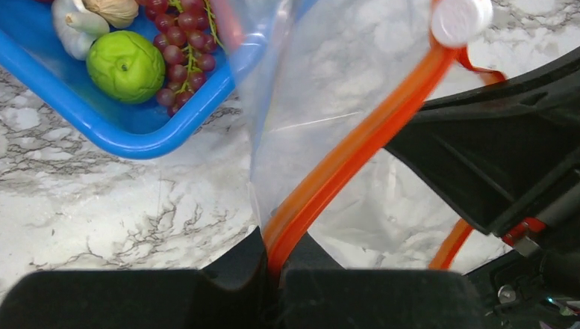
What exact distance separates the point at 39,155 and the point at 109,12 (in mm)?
159

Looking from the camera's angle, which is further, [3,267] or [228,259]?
[3,267]

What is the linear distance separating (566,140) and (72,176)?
1.295ft

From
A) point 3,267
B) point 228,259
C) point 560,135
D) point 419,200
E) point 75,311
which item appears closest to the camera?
point 75,311

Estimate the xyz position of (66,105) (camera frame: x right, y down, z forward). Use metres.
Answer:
(-0.152, -0.040, 0.222)

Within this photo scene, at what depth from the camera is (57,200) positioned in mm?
332

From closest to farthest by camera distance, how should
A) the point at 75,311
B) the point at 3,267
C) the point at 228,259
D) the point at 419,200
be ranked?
the point at 75,311 < the point at 228,259 < the point at 3,267 < the point at 419,200

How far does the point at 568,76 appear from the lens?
0.400 feet

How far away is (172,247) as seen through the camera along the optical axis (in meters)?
0.354

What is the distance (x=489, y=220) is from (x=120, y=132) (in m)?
0.235

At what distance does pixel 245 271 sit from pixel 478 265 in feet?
1.532

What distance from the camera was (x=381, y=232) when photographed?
407mm

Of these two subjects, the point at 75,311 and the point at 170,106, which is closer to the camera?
the point at 75,311

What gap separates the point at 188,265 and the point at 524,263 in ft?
1.488

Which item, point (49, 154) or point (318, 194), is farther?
point (49, 154)

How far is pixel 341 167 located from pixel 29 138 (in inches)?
14.28

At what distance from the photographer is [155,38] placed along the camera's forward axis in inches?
12.89

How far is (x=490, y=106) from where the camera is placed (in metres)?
0.140

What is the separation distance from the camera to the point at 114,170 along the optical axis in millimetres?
344

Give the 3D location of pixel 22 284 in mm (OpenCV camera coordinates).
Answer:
(-28, 12, 33)

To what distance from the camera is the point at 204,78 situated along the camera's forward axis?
0.334 m

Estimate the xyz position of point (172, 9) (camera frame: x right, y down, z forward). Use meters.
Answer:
(-0.118, -0.155, 0.329)

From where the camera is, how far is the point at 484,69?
1.473 feet
